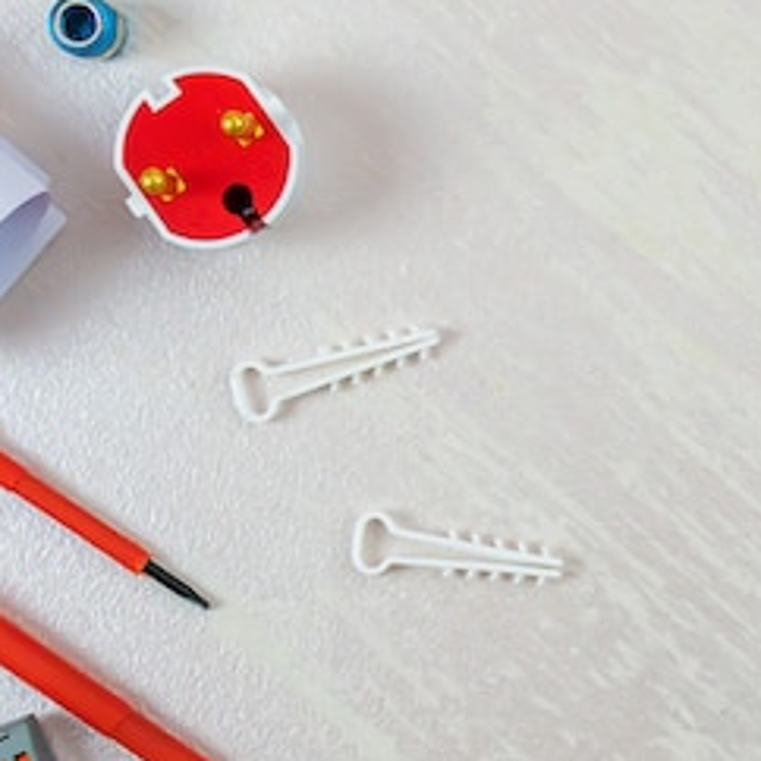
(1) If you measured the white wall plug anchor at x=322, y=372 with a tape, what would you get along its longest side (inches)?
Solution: 1.6 in
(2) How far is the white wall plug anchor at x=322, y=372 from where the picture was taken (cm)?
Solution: 45.7 cm
